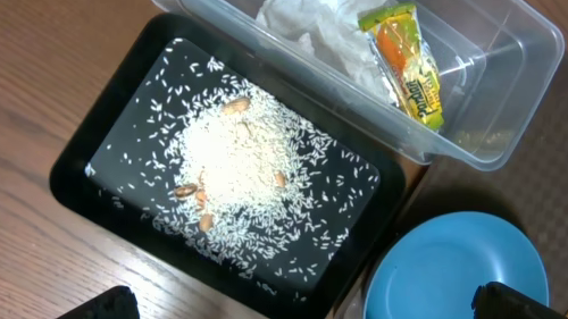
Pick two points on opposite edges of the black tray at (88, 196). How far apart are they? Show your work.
Physical size ≈ 29.7 cm
Edge pixels: (101, 94), (368, 252)
Size in pixels = √((368 − 101)² + (252 − 94)²) = 310 px
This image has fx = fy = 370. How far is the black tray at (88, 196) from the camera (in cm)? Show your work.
Depth = focal length × physical size / size in pixels = 370 × 29.7 / 310 = 35.4 cm
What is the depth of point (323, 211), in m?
0.377
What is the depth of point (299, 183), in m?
0.370
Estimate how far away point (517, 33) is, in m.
0.317
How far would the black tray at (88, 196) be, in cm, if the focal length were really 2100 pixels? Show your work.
Depth = focal length × physical size / size in pixels = 2100 × 29.7 / 310 = 201.2 cm
